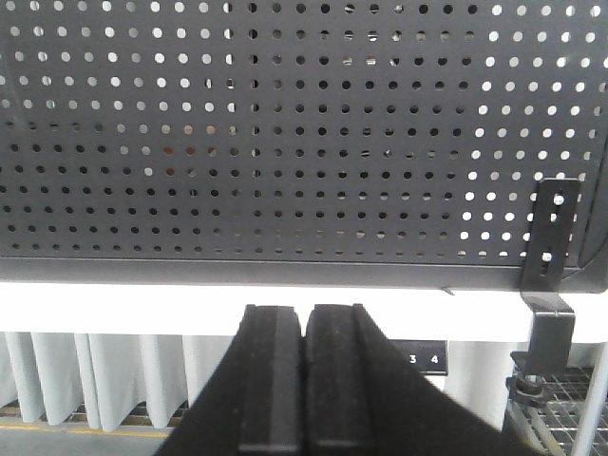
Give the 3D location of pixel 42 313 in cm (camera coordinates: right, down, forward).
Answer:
(-20.7, 8.0, 37.7)

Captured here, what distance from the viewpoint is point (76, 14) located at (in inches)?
12.54

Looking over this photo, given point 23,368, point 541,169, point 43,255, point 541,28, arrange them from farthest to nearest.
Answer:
point 23,368, point 43,255, point 541,169, point 541,28

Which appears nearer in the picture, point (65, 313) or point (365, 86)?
point (365, 86)

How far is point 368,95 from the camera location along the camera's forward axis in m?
0.333

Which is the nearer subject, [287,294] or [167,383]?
[287,294]

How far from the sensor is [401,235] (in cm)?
37.3

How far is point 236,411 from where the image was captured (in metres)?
0.072

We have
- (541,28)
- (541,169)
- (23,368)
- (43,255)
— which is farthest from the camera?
(23,368)

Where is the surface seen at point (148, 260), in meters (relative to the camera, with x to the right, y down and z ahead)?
(-0.124, 0.039, 0.380)

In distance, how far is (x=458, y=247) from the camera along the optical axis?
37.1cm

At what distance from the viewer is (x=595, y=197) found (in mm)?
353

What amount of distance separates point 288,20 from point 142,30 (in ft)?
0.324

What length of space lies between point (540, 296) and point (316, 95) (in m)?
0.232

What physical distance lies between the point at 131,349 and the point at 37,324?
0.962 metres

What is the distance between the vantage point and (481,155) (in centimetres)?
34.4

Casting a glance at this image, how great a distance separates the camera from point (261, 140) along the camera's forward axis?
0.344 metres

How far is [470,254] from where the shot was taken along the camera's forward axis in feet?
1.223

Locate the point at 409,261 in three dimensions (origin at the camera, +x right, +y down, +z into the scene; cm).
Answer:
(8.6, 3.9, 37.7)

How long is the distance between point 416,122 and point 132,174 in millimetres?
213

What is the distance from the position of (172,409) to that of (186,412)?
1388 millimetres

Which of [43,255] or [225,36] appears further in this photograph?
[43,255]

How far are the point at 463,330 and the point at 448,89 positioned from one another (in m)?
0.180
